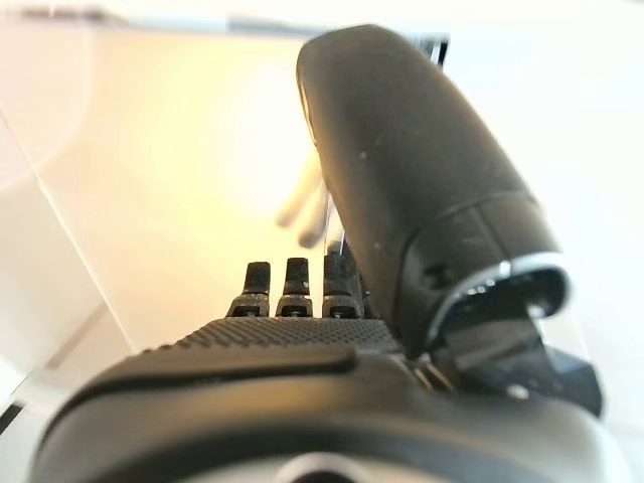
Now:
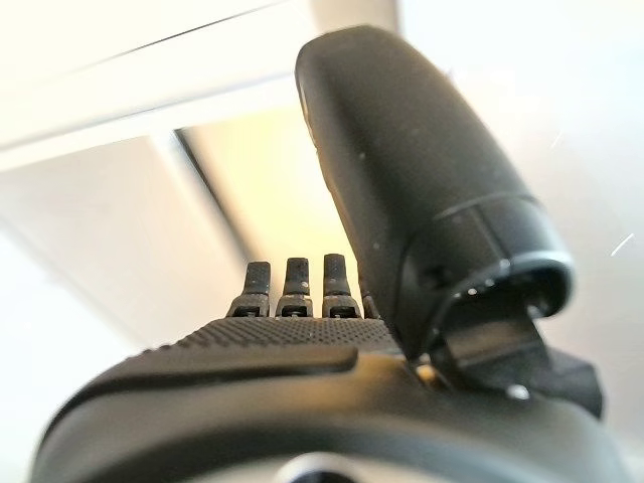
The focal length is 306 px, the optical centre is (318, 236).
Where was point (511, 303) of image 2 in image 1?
on the gripper
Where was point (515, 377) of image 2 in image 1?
on the gripper
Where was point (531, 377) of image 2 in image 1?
on the gripper
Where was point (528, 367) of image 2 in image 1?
on the gripper
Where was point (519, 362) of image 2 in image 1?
on the gripper
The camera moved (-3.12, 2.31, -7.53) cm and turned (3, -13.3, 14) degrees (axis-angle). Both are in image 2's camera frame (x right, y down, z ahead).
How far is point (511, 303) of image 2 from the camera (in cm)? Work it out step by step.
Match in image 1: it moves with the camera, so can't triangulate
Estimated depth ≈ 5.0 cm
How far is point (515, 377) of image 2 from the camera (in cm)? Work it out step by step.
Match in image 1: it moves with the camera, so can't triangulate
Estimated depth ≈ 4.7 cm
